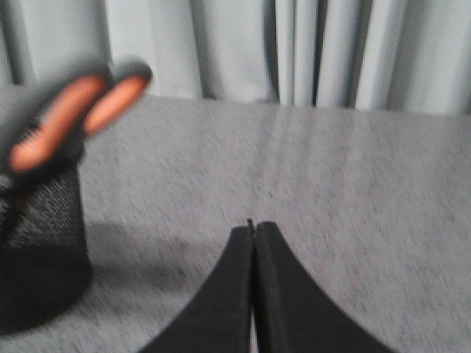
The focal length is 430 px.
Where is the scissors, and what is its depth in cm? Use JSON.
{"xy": [84, 97], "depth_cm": 17.2}
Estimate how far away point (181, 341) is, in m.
0.065
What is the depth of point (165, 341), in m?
0.065
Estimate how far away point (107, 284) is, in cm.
27.8
